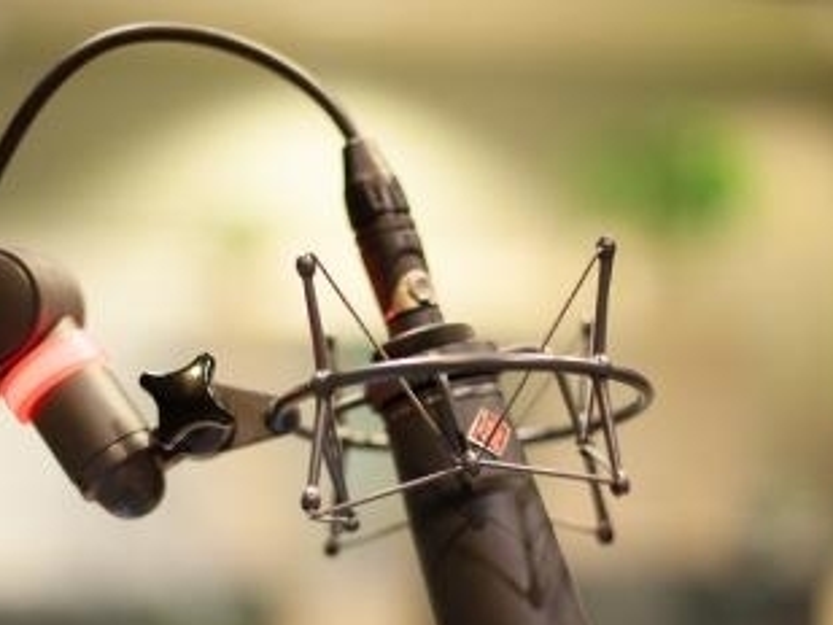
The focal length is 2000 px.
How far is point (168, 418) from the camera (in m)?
0.708
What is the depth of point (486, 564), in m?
0.681
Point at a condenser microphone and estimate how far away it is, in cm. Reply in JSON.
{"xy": [491, 567], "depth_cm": 68.0}
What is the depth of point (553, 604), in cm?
68.2
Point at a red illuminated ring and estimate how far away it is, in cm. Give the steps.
Pixel: (47, 367)
Opposite edges: (9, 405), (84, 332)
Size in the image = sqrt((84 - 9)^2 + (405 - 332)^2) = 105 px
Real size ≈ 3.8 cm
Depth = focal length * real size / size in the image = 2000 * 3.8 / 105 = 72.4 cm
